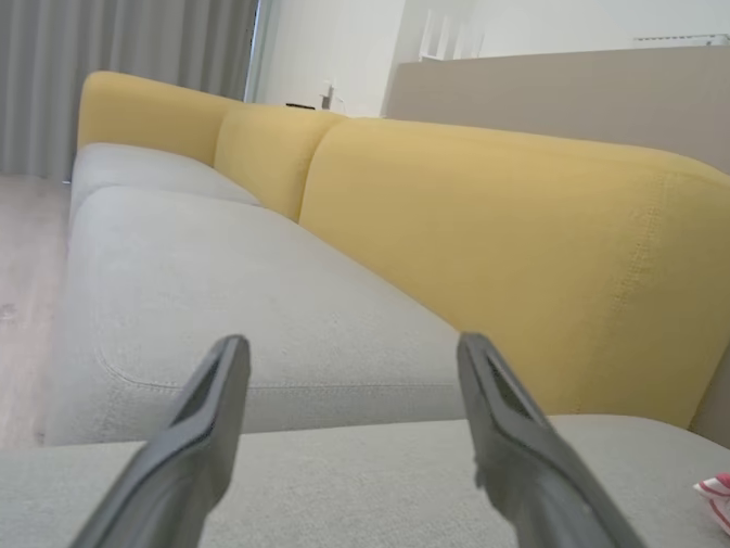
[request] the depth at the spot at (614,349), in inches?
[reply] 27.8in
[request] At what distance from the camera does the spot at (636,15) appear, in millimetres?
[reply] 1351mm
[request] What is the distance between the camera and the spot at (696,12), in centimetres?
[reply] 121.5cm
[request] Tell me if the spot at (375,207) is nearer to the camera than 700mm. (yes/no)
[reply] no
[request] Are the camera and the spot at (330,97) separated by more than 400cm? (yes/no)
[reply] no
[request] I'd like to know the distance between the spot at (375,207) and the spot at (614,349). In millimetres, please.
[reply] 652mm
